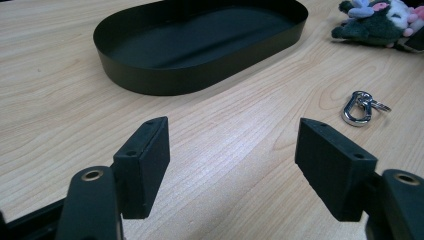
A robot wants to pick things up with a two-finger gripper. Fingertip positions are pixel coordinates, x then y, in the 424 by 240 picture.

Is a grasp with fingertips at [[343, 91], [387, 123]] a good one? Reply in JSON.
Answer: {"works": true}

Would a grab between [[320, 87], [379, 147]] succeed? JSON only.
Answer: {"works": false, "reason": "slips"}

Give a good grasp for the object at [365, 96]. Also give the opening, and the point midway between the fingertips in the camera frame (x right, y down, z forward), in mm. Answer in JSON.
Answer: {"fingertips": [[343, 89], [386, 130]], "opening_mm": 58, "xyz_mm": [146, -11, 209]}

